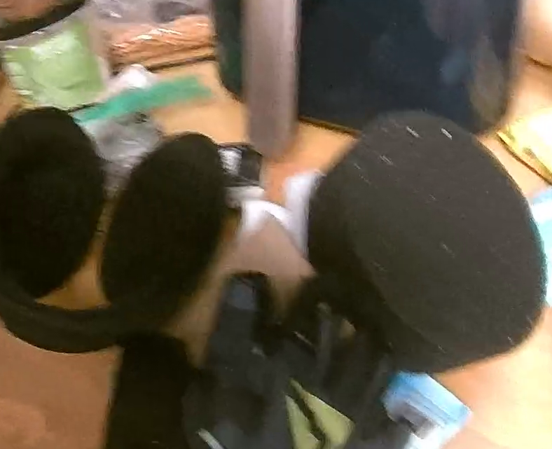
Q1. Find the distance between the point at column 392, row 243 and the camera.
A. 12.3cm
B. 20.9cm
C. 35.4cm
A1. B. 20.9cm

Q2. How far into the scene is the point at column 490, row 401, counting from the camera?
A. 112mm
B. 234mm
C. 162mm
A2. B. 234mm

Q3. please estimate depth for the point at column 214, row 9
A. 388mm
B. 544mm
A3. A. 388mm

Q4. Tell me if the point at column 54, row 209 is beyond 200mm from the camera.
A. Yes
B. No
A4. A. Yes

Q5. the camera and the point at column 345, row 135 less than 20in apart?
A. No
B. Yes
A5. B. Yes

